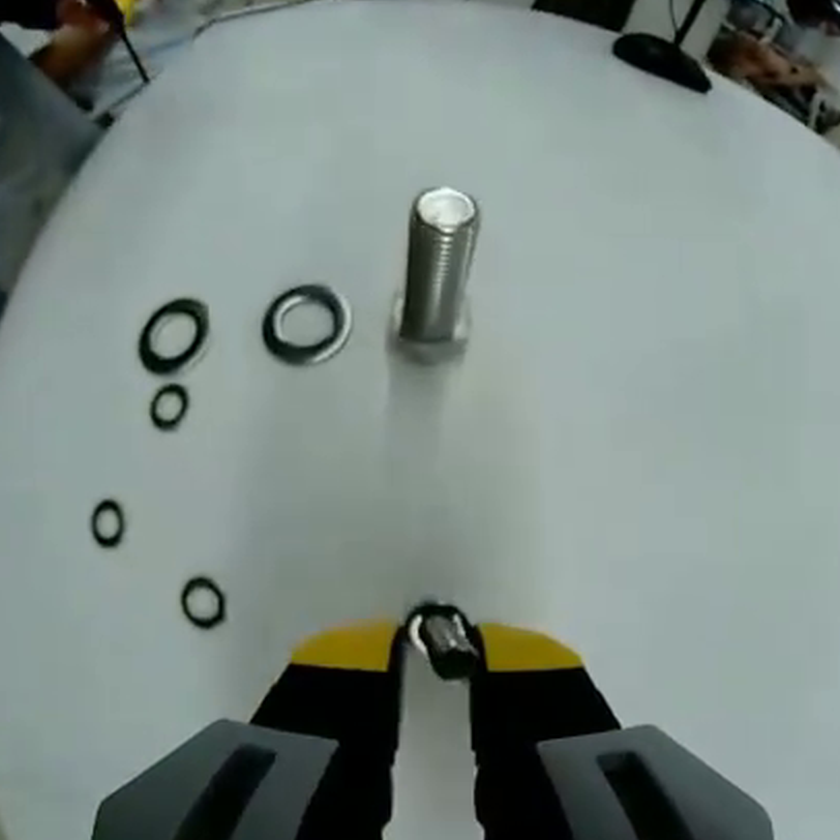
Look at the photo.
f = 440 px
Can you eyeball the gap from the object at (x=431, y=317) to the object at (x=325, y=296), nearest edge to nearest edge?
0.019 m
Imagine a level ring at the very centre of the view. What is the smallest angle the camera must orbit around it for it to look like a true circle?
18 degrees
